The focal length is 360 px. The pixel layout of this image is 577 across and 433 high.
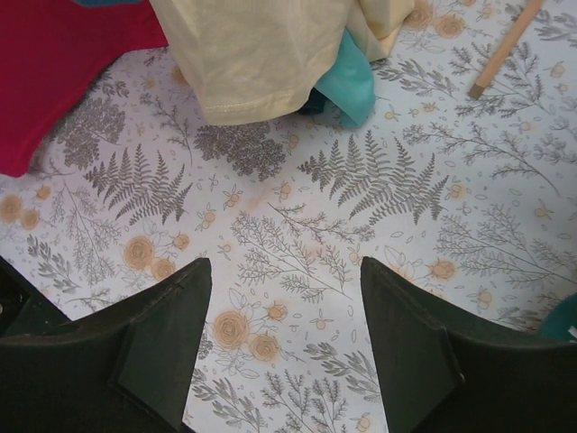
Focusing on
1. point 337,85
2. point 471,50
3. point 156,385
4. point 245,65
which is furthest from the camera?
point 471,50

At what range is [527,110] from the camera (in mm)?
358

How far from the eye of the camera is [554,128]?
1.148 ft

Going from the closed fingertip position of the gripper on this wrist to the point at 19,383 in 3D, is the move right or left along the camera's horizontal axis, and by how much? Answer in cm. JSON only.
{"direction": "left", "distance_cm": 3.6}

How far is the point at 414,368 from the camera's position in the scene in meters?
0.087

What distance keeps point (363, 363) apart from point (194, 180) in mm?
277

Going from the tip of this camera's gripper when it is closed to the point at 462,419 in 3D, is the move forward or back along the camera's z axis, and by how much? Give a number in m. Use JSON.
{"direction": "back", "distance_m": 0.083}

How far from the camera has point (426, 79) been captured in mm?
387

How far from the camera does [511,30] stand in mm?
358

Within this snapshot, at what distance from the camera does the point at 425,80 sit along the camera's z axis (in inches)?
15.26

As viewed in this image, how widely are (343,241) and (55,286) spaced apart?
1.185 feet

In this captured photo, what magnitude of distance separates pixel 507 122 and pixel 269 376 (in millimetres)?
359

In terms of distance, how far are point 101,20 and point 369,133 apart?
361 mm

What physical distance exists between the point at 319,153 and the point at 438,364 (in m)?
0.341

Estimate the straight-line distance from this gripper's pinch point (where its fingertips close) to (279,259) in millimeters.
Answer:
237

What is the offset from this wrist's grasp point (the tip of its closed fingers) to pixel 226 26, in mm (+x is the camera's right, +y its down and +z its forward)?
(-32, -123, 39)

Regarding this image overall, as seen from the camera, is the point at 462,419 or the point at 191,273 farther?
the point at 191,273

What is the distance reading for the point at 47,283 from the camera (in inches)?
17.44

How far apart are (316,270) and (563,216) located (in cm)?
24.2

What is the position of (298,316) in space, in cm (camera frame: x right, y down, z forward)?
(1.0, 10.0, 36.9)

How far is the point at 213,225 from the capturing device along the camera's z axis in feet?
1.341

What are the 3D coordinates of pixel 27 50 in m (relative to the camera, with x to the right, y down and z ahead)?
(-0.298, -0.193, 0.399)

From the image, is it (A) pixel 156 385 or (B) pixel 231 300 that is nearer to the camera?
(A) pixel 156 385

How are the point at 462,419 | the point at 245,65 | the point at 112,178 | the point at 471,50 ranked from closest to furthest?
the point at 462,419 → the point at 245,65 → the point at 471,50 → the point at 112,178

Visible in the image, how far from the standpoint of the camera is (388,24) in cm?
37.4

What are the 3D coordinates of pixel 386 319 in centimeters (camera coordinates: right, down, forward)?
(3.1, 3.1, 11.2)
